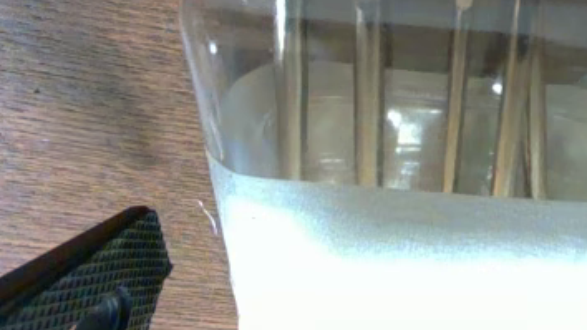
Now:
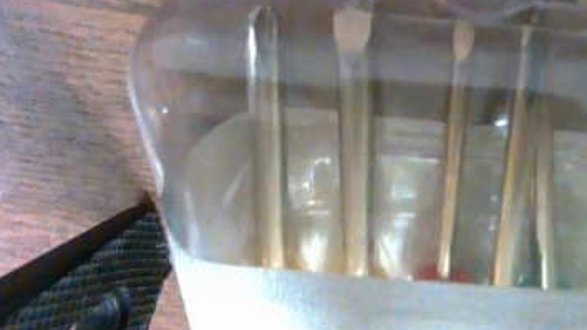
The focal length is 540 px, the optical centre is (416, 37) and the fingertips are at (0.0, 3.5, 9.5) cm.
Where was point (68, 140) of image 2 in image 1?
[109, 91]
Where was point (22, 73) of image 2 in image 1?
[70, 29]
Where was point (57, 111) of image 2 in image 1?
[100, 65]
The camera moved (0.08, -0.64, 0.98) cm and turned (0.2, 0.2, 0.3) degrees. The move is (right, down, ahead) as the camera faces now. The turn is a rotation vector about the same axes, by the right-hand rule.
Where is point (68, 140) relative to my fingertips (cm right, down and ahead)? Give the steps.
In image 1: (109, 91)
Lens distortion: small
Corrected for the turn = (109, 91) rotated by (-0.2, -0.2, -0.3) degrees = (107, 95)
Disparity in y = 95 - 140 = -45 px
Pixels from centre = 95 - 37 = 58 px
Depth = (focal length · move down - pixels from centre · move ahead) / disparity = (540 · (-0.64) - 58 · 0.98) / (-45) = (-345.6 - 56.84) / (-45) = -402.44 / (-45) = 8.9 cm
Right of the camera = (x - centre x) · depth / focal length = (68 - 416) · 8.9 / 540 = -5.7 cm
Down from the camera = (y - centre y) · depth / focal length = (140 - 37) · 8.9 / 540 = 1.7 cm
Offset = (right, down, depth) - fingertips = (-5.7, 1.7, 8.9) - (0.0, 3.5, 9.5) = (-5.7, -1.8, -0.6) cm
Between the fingers? no
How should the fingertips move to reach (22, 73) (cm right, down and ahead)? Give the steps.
In image 1: (70, 29)
Lens distortion: small
Corrected for the turn = (70, 29) rotated by (-0.2, -0.2, -0.3) degrees = (67, 33)
Disparity in x = 67 - 22 = 45 px
Pixels from centre = 67 - 416 = -349 px
Depth = (focal length · move right - pixels from centre · move ahead) / disparity = (540 · 0.08 - (-349) · 0.98) / 45 = (43.2 - (-342.02)) / 45 = 385.22 / 45 = 8.6 cm
Right of the camera = (x - centre x) · depth / focal length = (22 - 416) · 8.6 / 540 = -6.3 cm
Down from the camera = (y - centre y) · depth / focal length = (73 - 37) · 8.6 / 540 = 0.6 cm
Offset = (right, down, depth) - fingertips = (-6.3, 0.6, 8.6) - (0.0, 3.5, 9.5) = (-6.3, -2.9, -0.9) cm
Between the fingers? no
